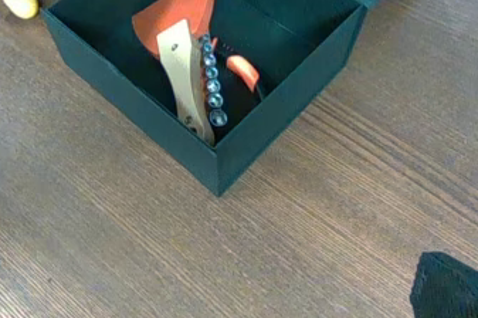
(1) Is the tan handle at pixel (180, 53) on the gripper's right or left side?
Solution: left
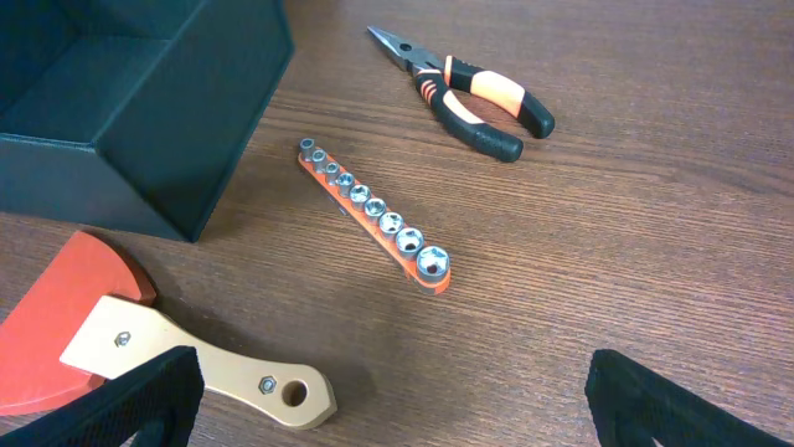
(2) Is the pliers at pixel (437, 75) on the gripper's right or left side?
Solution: right
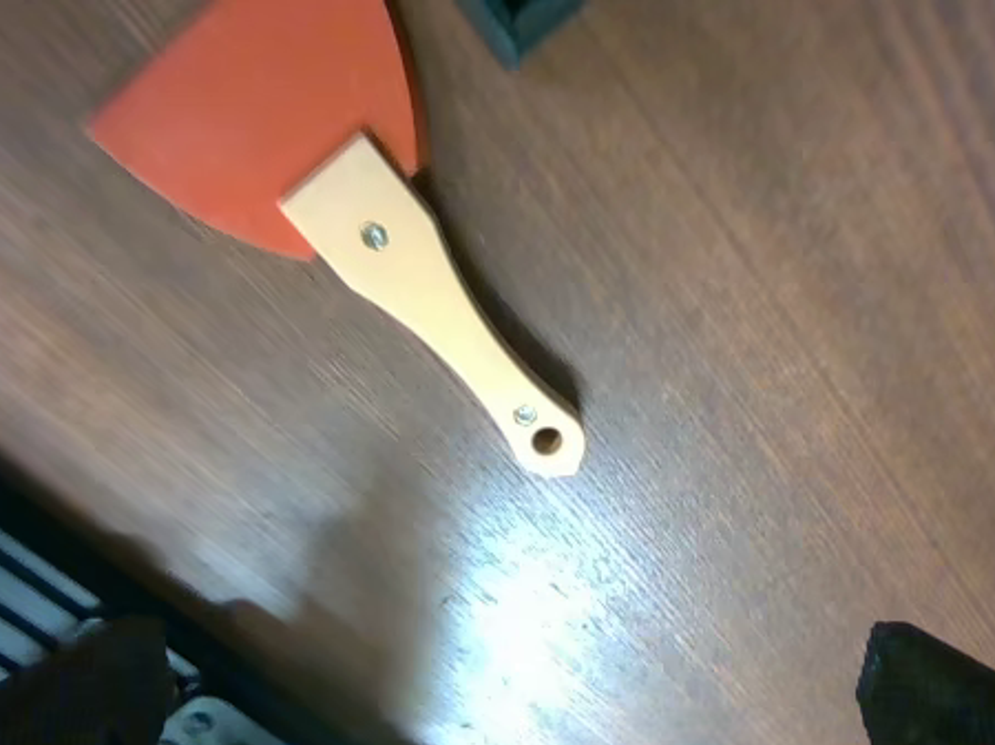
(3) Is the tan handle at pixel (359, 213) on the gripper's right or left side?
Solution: left
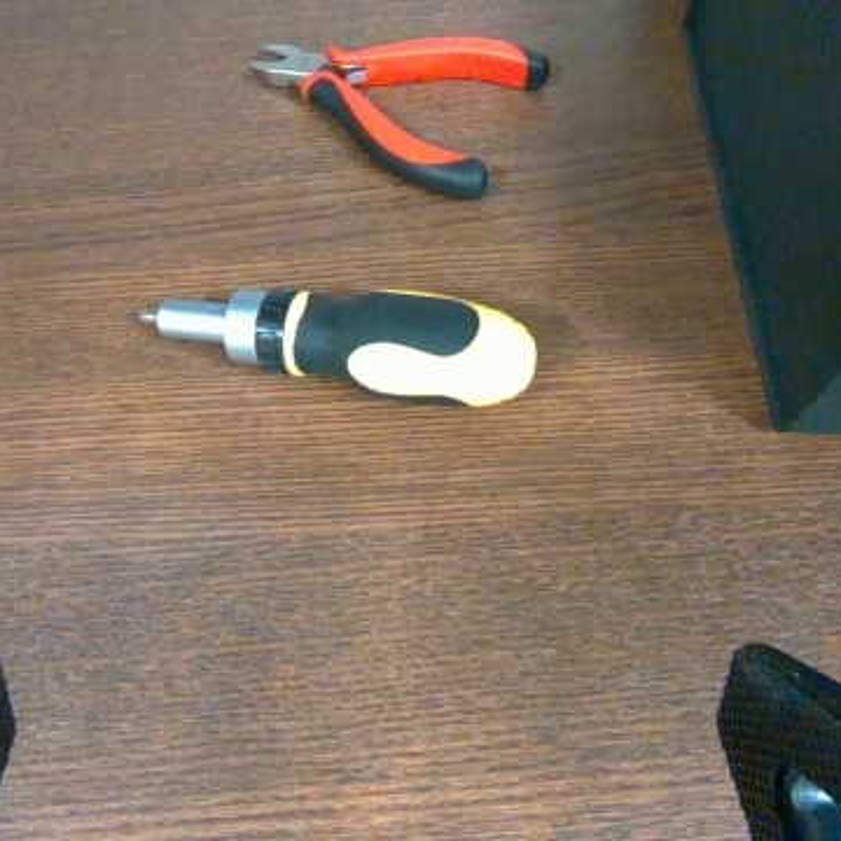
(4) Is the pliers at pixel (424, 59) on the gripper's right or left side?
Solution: right
